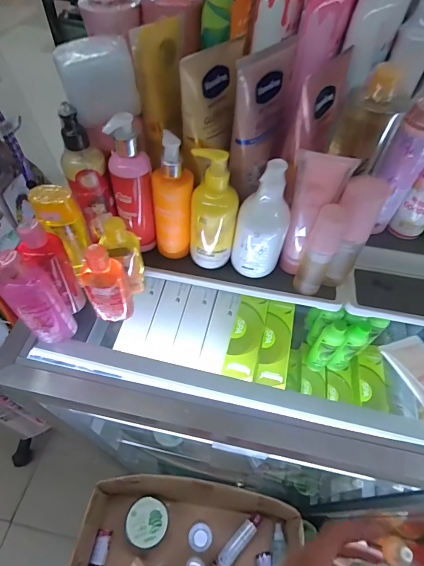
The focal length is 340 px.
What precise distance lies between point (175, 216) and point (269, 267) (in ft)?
0.457

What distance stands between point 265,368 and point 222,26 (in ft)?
1.470

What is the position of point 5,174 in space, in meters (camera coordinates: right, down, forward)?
(-0.393, -0.207, 0.641)

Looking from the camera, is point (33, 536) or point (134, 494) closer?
point (134, 494)

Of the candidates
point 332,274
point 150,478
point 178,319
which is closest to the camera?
point 332,274

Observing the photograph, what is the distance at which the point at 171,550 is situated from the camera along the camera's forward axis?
79.5cm

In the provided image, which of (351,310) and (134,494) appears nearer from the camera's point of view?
(351,310)

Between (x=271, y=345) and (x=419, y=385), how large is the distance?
229mm

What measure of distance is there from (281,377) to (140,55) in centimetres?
45.8

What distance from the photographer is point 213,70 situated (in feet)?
1.156

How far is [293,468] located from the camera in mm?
879

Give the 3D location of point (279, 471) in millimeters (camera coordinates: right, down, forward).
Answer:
(177, 493, 879)

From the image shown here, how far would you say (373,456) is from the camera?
41.1cm

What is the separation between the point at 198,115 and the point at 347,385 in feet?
1.798

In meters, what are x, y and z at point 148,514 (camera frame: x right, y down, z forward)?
(-0.150, 0.547, 0.795)

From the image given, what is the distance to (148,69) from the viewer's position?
1.174ft

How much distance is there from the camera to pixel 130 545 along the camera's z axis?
0.778 m

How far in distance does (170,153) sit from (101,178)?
0.298 feet

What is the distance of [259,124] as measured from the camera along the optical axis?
14.52 inches

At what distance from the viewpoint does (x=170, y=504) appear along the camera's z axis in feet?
2.736

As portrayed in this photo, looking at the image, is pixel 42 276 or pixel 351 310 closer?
pixel 42 276

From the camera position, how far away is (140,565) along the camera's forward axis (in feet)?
2.520

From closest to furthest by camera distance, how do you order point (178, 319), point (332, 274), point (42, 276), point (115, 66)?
point (42, 276), point (115, 66), point (332, 274), point (178, 319)
